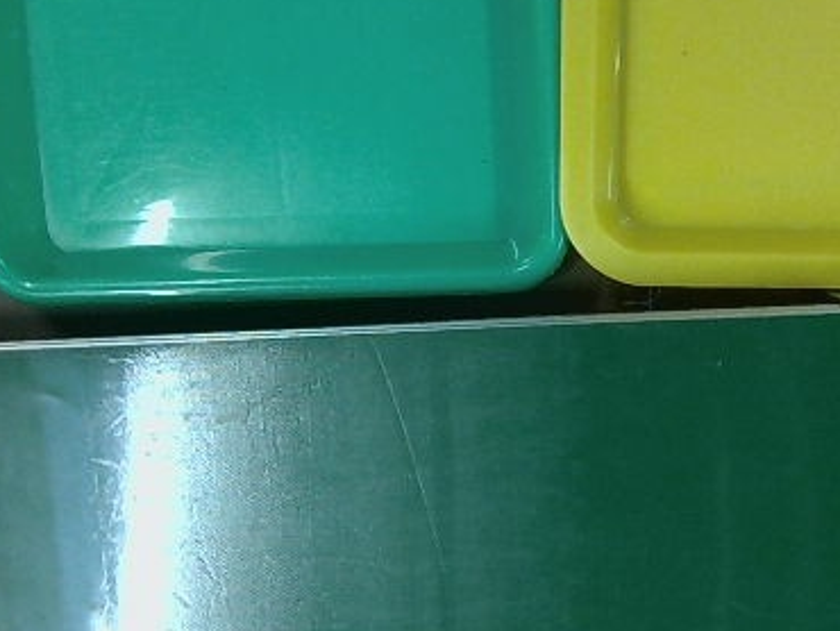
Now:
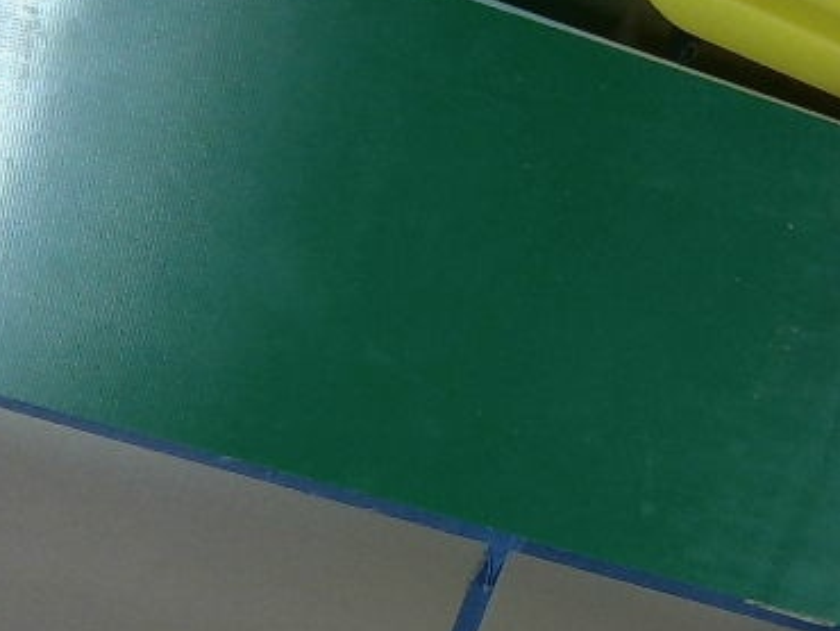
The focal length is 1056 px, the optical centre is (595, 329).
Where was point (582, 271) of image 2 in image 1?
[624, 479]
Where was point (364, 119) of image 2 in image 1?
[442, 432]
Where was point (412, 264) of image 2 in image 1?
[507, 516]
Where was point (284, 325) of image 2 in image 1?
[437, 589]
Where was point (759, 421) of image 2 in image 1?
[794, 540]
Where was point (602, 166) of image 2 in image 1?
[610, 404]
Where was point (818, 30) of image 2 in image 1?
[733, 248]
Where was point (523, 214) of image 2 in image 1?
[569, 455]
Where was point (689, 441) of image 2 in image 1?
[749, 573]
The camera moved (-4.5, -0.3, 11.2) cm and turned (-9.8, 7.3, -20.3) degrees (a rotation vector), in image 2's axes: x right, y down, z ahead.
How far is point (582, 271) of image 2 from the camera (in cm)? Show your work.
Match in image 1: (624, 479)
Lens distortion: small
Corrected for the turn = (624, 479) rotated by (9.8, -7.3, 20.3) degrees = (470, 278)
Disparity in x = 470 - 582 = -112 px
Pixels from centre = 470 - 595 = -125 px
Depth = (focal length · move right - pixels from centre · move ahead) / disparity = (1056 · (-4.5) - (-125) · 11.2) / (-112) = (-4752 - (-1400)) / (-112) = -3352 / (-112) = 29.9 cm
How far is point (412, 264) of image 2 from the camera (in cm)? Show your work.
Match in image 1: (507, 516)
Lens distortion: small
Corrected for the turn = (507, 516) rotated by (9.8, -7.3, 20.3) degrees = (345, 273)
Disparity in x = 345 - 412 = -67 px
Pixels from centre = 345 - 595 = -250 px
Depth = (focal length · move right - pixels from centre · move ahead) / disparity = (1056 · (-4.5) - (-250) · 11.2) / (-67) = (-4752 - (-2800)) / (-67) = -1952 / (-67) = 29.1 cm
